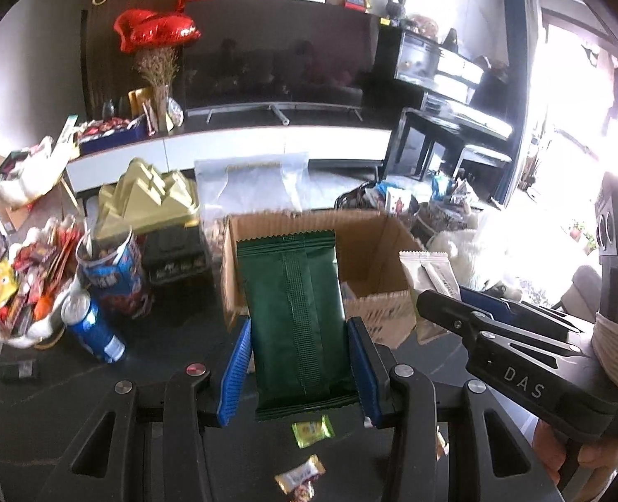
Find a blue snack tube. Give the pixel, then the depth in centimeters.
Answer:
(116, 271), 26.3 centimeters

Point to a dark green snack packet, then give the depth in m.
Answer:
(298,321), 0.114 m

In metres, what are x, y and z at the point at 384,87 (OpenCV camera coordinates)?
(0.510, -1.080, 1.379)

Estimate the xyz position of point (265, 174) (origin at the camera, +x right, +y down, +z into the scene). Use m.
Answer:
(-0.076, -0.135, 0.427)

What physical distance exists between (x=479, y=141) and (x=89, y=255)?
214.5cm

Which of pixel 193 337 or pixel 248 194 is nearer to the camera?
pixel 193 337

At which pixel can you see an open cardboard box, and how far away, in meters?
(385,246), 0.374 meters

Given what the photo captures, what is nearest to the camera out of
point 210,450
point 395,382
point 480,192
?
point 395,382

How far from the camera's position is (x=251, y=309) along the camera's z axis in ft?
0.387

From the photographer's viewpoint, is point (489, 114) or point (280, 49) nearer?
point (280, 49)

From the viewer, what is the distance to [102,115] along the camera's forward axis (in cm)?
99.3

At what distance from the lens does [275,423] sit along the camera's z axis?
263 mm

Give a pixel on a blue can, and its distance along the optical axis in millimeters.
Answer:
[96,329], 226 millimeters

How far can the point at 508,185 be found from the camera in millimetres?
1613

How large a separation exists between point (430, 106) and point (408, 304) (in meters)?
1.456

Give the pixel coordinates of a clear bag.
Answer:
(257,180)

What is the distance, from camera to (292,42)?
1111 millimetres

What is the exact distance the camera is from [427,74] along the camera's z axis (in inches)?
51.07

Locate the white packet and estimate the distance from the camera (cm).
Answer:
[431, 267], 16.9 cm

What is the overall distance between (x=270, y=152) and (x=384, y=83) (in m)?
0.918

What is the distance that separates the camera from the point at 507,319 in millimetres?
128

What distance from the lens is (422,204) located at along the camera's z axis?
644 mm

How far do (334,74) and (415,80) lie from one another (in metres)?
0.548
